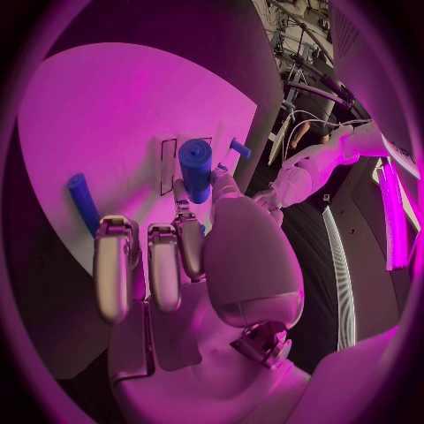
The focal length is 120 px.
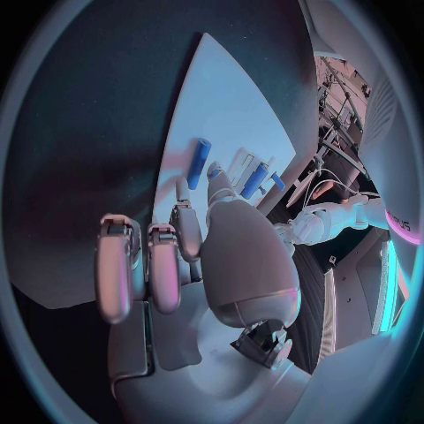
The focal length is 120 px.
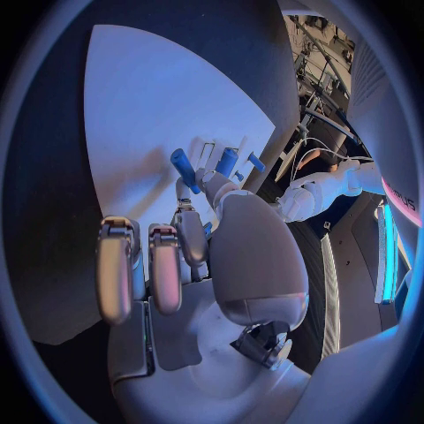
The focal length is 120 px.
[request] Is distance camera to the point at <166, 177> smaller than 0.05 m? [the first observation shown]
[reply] no
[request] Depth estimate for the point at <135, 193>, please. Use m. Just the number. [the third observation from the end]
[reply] 0.12
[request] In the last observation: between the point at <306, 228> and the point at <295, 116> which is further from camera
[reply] point at <306, 228>
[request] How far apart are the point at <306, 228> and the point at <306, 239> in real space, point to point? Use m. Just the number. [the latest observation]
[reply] 0.38
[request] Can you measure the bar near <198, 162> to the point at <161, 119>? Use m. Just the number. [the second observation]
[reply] 0.05
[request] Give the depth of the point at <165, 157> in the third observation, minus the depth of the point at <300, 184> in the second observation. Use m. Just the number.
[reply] -1.27
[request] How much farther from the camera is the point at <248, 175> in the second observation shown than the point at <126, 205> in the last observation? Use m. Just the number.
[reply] 0.08
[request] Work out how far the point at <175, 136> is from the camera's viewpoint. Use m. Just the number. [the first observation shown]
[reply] 0.12
